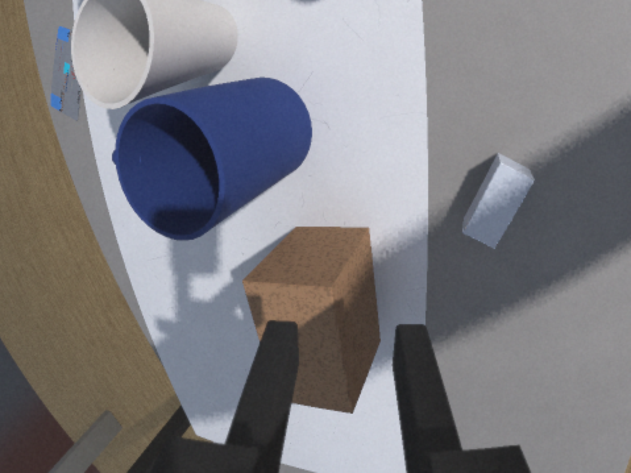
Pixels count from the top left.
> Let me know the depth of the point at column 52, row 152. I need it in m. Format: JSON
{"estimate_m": 1.610}
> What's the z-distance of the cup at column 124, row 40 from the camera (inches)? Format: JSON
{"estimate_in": 8.5}
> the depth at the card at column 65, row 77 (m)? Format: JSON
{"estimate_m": 0.321}
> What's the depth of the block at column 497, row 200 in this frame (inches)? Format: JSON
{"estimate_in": 8.1}
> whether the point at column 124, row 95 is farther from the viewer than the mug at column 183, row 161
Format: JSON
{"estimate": false}
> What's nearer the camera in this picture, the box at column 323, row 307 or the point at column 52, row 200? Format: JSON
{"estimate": "box at column 323, row 307"}
